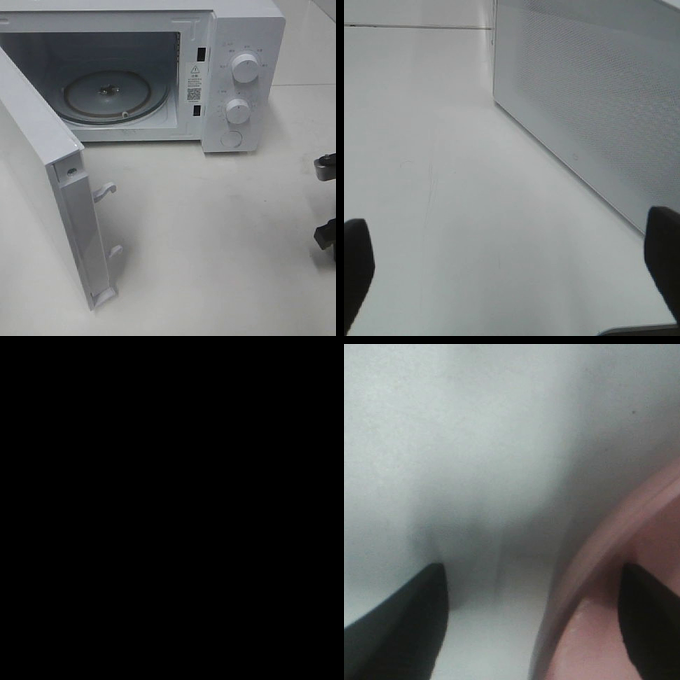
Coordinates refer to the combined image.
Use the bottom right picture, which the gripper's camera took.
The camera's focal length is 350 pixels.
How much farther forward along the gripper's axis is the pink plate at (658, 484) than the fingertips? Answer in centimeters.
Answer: 0.7 centimeters
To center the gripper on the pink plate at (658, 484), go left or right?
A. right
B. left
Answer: A
